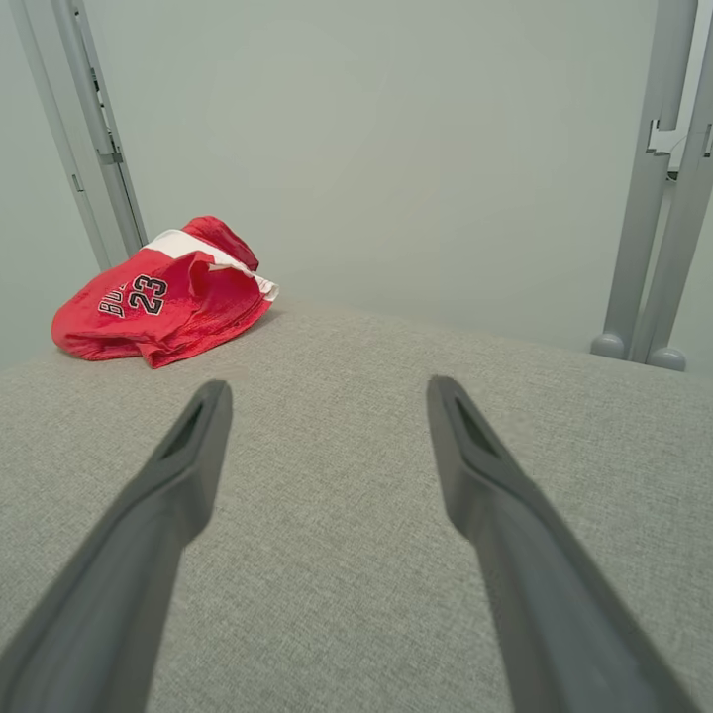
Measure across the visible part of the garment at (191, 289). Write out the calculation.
Physical size ≈ 22.4 cm
Edge pixels: (87, 358), (251, 250)
Size in pixels = √((251 - 87)² + (358 - 250)²) = 196 px
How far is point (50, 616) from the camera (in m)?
0.06
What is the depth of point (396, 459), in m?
0.29
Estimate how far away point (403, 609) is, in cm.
20.9
